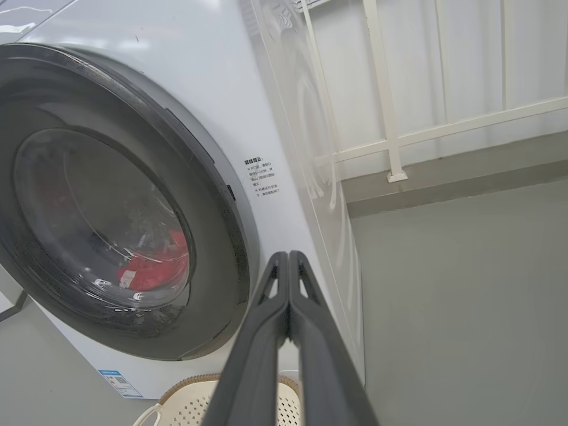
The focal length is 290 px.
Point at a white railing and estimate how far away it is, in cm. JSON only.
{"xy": [370, 148], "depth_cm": 101.6}
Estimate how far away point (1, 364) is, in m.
1.009
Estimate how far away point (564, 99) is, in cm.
87.4
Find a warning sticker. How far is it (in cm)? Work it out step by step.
Pixel: (259, 167)
Opposite edges: (257, 156), (266, 195)
Apparent size = sqrt((266 - 257)^2 + (195 - 156)^2) = 40 px
Real size: about 4.5 cm
Depth = focal length * real size / apparent size = 290 * 4.5 / 40 = 32.6 cm
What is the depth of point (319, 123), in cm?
52.8
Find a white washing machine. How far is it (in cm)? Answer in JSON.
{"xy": [115, 122], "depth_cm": 29.4}
